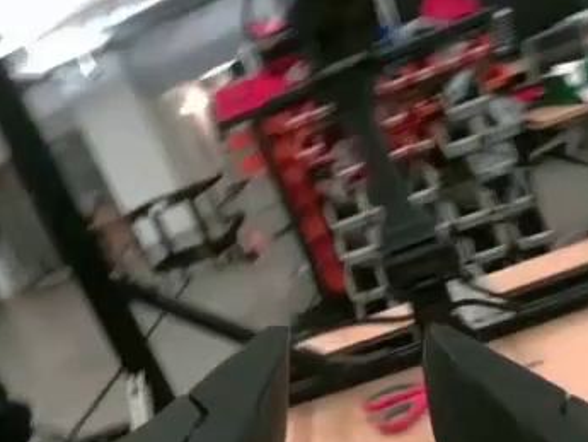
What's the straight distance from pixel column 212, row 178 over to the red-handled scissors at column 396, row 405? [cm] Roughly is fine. I get 447 cm.
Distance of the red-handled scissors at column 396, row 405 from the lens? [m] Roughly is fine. The depth is 0.59 m.
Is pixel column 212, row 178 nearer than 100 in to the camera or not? no
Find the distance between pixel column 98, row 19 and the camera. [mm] Depth: 4553 mm.
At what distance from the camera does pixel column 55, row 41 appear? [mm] Close to 4527 mm.
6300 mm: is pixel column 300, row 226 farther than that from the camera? no
